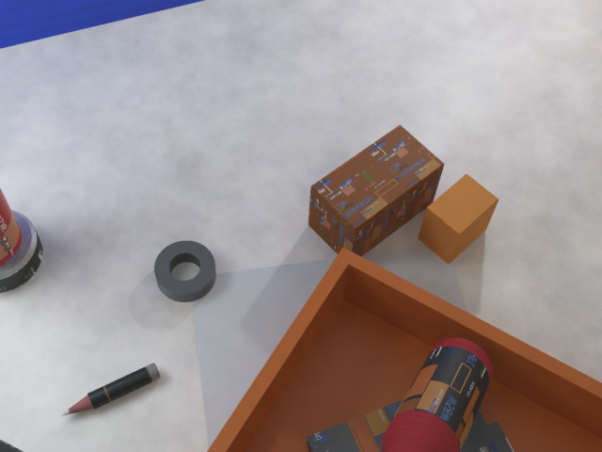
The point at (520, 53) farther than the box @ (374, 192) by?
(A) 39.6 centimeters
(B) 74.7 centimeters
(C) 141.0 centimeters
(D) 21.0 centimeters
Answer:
D
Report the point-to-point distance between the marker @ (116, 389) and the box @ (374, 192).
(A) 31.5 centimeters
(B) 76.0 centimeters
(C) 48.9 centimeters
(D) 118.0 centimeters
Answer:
A
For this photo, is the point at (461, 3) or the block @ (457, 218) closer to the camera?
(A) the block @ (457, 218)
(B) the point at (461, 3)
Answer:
A
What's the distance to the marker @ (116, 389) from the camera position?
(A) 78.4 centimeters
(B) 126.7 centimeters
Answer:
A
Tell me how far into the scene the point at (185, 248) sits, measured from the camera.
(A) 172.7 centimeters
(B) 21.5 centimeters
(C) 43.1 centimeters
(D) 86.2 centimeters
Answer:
D
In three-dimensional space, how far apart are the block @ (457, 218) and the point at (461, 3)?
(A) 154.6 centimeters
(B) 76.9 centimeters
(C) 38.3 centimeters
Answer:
C
